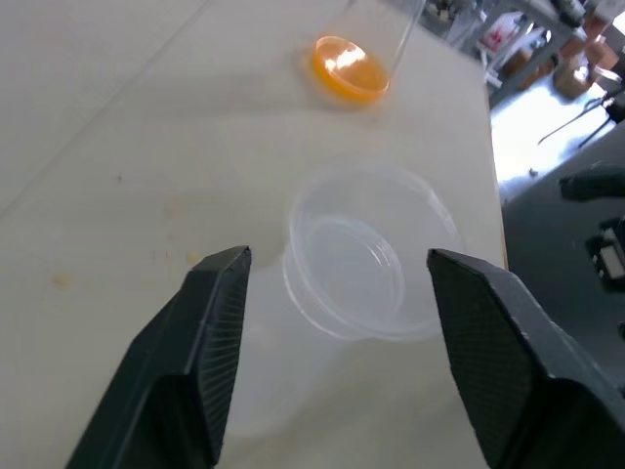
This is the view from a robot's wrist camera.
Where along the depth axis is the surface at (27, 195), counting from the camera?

0.221 metres or so.

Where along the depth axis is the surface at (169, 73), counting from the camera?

0.319 metres or so.

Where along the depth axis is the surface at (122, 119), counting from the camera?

0.275 metres or so.

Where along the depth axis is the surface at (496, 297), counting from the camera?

0.068 metres or so.

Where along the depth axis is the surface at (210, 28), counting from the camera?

0.369 metres or so.

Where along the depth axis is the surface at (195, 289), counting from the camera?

0.072 metres or so.

